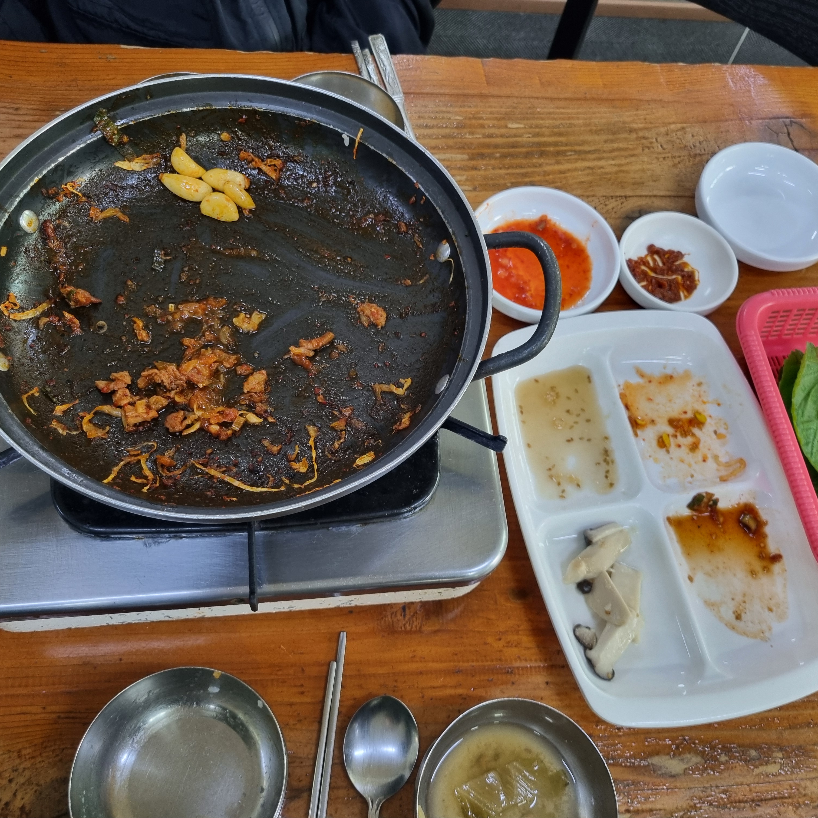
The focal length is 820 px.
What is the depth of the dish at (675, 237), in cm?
62.1
